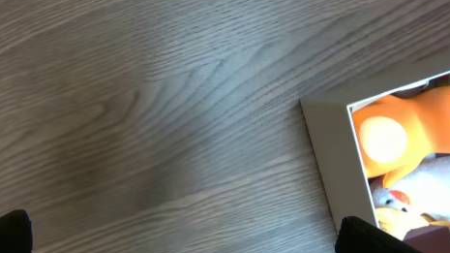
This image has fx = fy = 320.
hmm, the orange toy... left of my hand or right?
right
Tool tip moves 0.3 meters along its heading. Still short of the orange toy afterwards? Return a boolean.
false
